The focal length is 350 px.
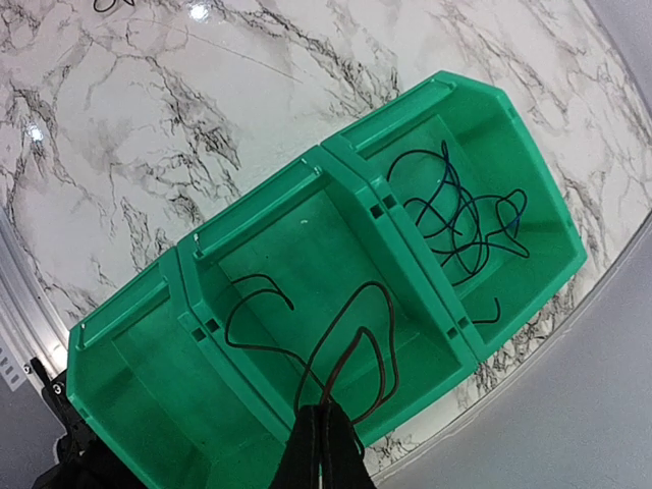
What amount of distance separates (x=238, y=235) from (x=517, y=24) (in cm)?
35.1

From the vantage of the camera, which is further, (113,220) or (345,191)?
(113,220)

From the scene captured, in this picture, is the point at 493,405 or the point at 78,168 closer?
the point at 78,168

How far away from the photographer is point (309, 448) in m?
0.070

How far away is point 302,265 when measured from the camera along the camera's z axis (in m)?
0.267

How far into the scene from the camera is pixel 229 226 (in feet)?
0.739

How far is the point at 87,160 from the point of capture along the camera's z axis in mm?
250

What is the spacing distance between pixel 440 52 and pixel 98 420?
0.404m

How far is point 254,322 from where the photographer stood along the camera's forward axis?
250mm

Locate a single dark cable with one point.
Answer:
(379, 352)

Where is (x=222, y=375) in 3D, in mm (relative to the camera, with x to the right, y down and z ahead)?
(-55, 77, 188)

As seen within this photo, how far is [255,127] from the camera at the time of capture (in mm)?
263

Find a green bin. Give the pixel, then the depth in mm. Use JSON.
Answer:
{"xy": [336, 178], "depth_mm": 203}

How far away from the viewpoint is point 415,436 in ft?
0.945

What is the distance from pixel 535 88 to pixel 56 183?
18.25 inches

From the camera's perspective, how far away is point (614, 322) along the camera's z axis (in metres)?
0.291

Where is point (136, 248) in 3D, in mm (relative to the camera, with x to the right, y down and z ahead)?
(-146, 5, 258)

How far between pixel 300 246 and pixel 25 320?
0.909 feet

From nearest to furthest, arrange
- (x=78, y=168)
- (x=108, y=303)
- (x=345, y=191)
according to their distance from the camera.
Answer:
(x=345, y=191) < (x=108, y=303) < (x=78, y=168)
